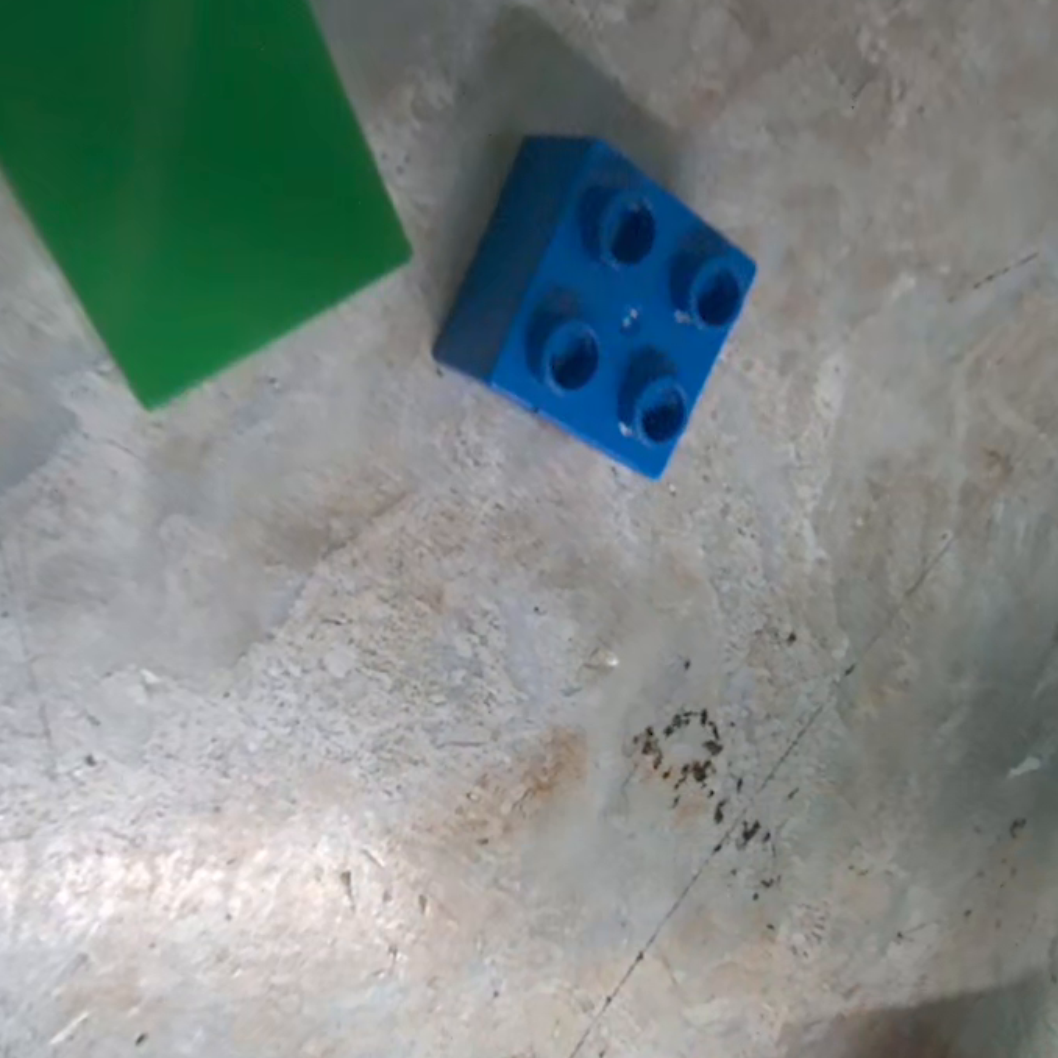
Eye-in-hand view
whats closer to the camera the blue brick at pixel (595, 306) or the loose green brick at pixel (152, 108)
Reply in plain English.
The loose green brick.
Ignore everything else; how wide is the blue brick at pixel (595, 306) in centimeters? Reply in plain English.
The blue brick at pixel (595, 306): about 3.6 cm.
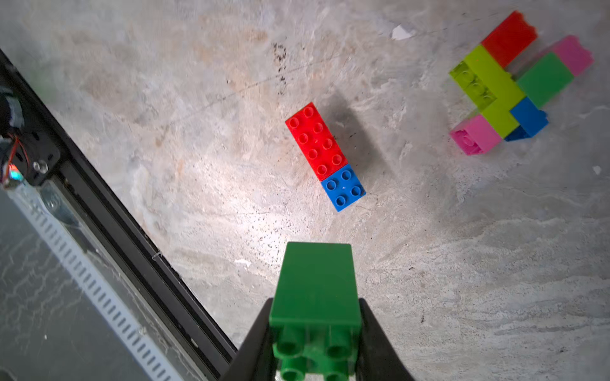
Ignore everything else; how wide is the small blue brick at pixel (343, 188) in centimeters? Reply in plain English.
The small blue brick at pixel (343, 188): about 3.1 cm.
